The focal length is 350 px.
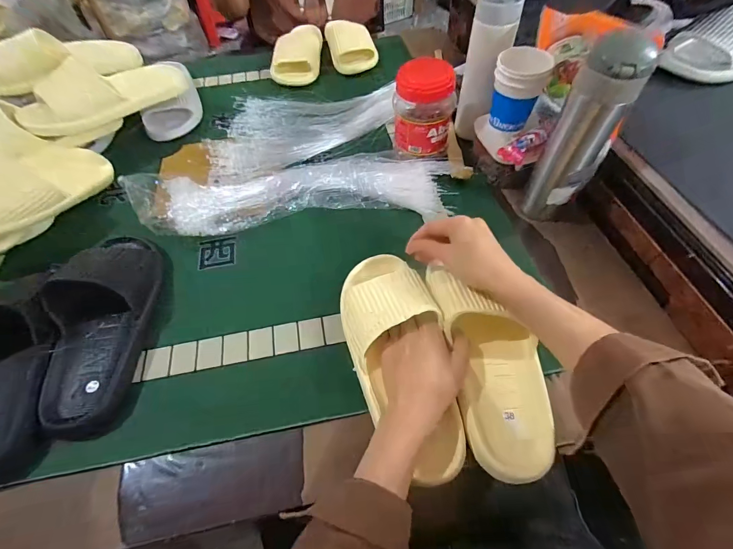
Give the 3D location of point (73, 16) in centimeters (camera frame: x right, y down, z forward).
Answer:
(-86.2, -76.0, 102.9)

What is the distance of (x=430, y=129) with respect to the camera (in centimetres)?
54.4

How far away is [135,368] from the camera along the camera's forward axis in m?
0.41

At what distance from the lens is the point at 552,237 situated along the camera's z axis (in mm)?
495

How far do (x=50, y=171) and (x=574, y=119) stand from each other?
734 millimetres

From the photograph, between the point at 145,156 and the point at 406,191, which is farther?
the point at 145,156

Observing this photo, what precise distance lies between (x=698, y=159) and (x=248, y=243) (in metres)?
0.78

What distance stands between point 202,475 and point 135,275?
268mm

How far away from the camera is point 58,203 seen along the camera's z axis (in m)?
0.54

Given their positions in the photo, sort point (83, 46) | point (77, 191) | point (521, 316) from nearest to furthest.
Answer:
point (521, 316), point (77, 191), point (83, 46)

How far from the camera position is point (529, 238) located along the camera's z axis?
1.640ft

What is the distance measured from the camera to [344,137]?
636 millimetres

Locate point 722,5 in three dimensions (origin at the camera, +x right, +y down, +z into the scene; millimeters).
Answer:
(524, -397, 516)

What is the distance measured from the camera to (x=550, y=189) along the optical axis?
1.584 feet

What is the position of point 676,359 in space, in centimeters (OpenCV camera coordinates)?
(23.0, 6.3, 25.9)

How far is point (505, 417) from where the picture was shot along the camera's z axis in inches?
13.99

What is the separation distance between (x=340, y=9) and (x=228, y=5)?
0.28 meters

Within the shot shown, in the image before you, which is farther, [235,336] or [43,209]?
[43,209]

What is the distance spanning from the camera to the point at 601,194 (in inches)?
19.54

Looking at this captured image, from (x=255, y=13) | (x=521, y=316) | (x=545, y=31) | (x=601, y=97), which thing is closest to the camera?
(x=521, y=316)

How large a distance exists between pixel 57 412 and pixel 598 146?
687 mm

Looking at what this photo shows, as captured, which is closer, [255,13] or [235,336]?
[235,336]

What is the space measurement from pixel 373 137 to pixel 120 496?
0.61 m
